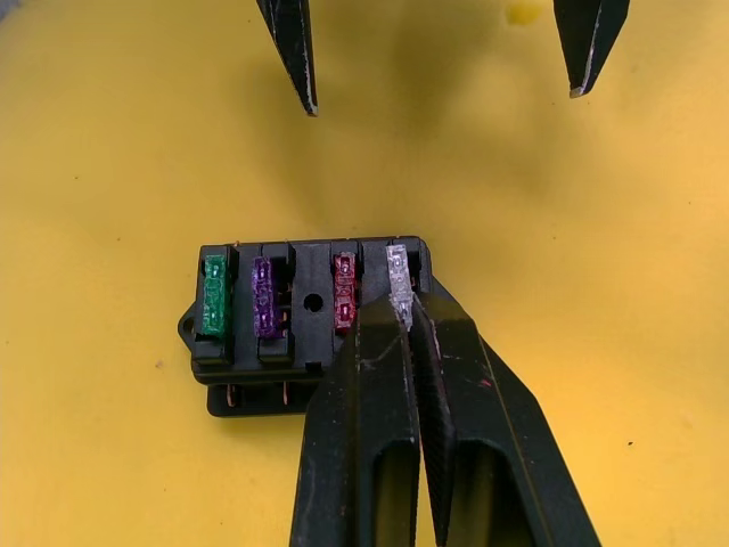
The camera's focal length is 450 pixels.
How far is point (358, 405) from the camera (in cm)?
6.4
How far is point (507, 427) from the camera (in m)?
0.061
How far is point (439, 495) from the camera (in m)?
0.065
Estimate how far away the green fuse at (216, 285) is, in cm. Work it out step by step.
Real size ~ 2.3 cm
Edges: (213, 336), (218, 254)
Size in the image = sqrt((218 - 213)**2 + (336 - 254)**2) = 82 px
Distance from the camera = focal length * real size / size in the image = 450 * 2.3 / 82 = 12.6 cm
